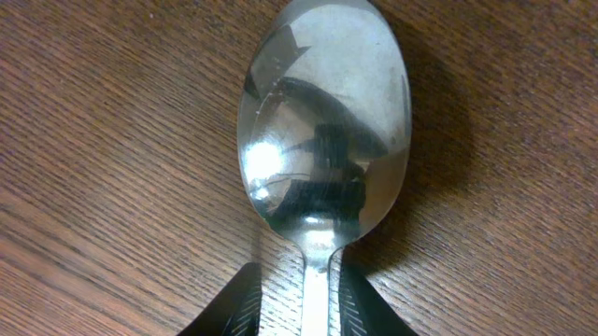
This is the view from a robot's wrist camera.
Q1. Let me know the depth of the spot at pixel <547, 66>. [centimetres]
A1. 7.7 centimetres

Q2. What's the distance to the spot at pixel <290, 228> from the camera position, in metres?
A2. 0.073 metres

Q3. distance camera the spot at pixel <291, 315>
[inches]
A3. 4.1 inches

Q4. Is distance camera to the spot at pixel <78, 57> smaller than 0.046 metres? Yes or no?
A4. no

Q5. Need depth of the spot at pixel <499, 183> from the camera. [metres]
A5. 0.085 metres

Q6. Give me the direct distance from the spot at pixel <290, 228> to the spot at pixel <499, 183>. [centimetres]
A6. 6.1 centimetres

